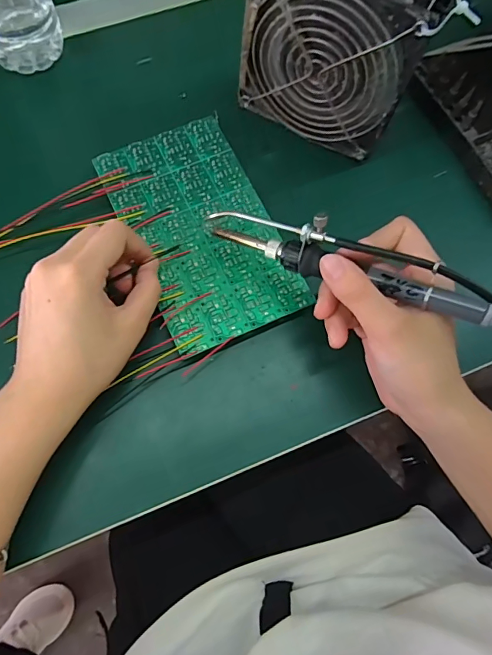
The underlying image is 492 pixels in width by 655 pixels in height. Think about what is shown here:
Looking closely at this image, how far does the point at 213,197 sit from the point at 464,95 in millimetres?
211

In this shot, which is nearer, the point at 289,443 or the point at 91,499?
the point at 91,499

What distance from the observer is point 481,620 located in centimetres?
27.7

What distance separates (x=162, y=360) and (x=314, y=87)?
22.6 centimetres

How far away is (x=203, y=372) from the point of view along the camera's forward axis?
30.1 centimetres

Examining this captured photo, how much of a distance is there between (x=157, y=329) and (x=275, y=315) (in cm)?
8.2

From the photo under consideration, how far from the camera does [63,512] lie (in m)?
0.269

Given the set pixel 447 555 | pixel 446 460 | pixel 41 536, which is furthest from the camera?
pixel 447 555

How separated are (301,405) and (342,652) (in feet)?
0.495

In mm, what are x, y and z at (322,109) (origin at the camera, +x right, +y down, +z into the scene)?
(56, -164, 343)

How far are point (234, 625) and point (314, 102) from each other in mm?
420

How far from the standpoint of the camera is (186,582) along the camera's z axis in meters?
0.398

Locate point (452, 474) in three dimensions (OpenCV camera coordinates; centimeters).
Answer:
(13.7, 9.9, 30.6)

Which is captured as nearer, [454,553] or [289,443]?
[289,443]

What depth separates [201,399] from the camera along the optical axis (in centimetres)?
29.7

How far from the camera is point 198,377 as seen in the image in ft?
0.982

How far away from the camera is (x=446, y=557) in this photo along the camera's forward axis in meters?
0.392

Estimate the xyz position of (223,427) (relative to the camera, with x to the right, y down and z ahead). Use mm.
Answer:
(-15, 67, 296)

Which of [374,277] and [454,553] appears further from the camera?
[454,553]

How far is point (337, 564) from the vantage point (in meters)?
0.397

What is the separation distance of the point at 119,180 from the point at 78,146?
0.145 metres

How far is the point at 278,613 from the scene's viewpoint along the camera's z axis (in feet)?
1.091

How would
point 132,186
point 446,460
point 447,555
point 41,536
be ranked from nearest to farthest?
point 41,536, point 446,460, point 132,186, point 447,555
